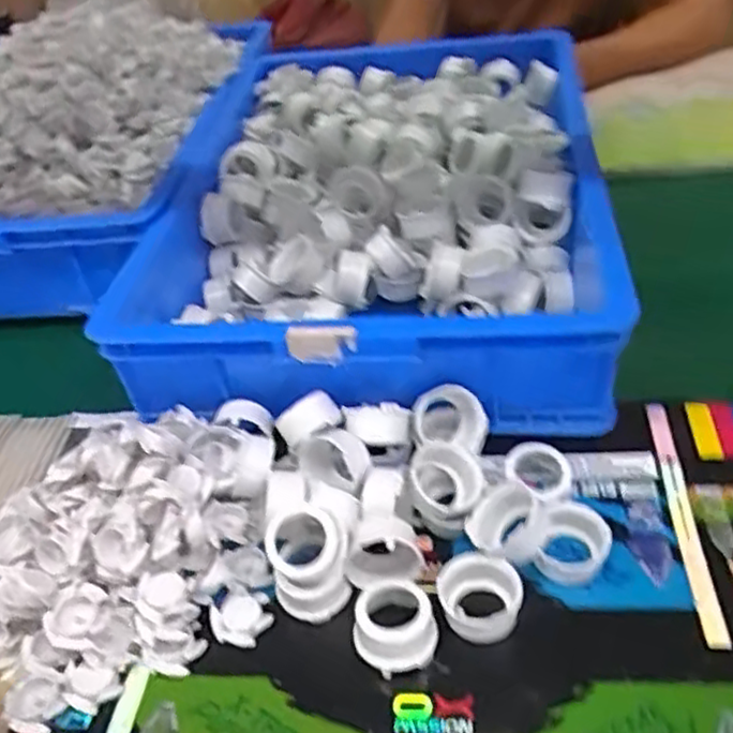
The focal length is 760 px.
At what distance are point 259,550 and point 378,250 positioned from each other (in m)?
0.316

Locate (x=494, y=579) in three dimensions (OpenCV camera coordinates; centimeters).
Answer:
(8.7, 14.4, 51.3)

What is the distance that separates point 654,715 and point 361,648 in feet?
0.582

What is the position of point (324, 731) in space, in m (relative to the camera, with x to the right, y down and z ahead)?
(-0.026, 0.223, 0.462)

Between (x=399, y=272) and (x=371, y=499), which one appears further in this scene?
(x=399, y=272)

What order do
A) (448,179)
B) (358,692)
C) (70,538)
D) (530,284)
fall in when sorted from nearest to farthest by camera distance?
(358,692)
(70,538)
(530,284)
(448,179)

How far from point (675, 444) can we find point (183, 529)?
0.377 m

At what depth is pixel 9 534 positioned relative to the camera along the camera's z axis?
55.8 centimetres

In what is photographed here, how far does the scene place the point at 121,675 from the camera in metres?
0.508

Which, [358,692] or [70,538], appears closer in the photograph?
[358,692]

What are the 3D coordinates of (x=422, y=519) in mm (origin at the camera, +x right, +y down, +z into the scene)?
(42, 114, 564)

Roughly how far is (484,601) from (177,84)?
731 millimetres

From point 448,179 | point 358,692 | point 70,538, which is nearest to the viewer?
point 358,692

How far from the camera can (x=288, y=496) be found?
0.549 meters

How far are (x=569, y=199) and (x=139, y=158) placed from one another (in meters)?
0.490

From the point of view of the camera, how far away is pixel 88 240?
0.736m

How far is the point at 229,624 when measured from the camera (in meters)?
0.520

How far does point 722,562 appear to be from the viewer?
20.14 inches

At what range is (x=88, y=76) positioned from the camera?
0.931 meters

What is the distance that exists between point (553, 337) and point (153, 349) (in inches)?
12.10

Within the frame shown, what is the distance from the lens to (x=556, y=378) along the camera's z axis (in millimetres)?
564

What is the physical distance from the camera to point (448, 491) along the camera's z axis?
22.82 inches

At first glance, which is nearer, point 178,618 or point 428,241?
point 178,618
